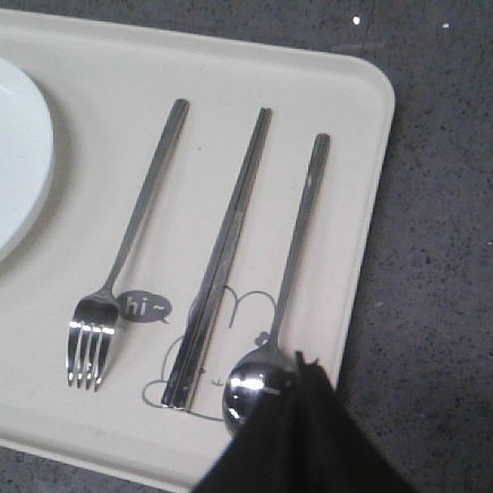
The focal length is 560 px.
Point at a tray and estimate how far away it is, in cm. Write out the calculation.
Position in the image: (110, 79)
Edges: (102, 472), (164, 31)
Size in pixels = √((164 - 102)² + (472 - 31)²) = 445 px
Physical size ≈ 27.2 cm
Depth = focal length × physical size / size in pixels = 560 × 27.2 / 445 = 34.2 cm
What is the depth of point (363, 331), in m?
0.294
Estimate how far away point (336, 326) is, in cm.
29.4
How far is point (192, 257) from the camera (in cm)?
31.8
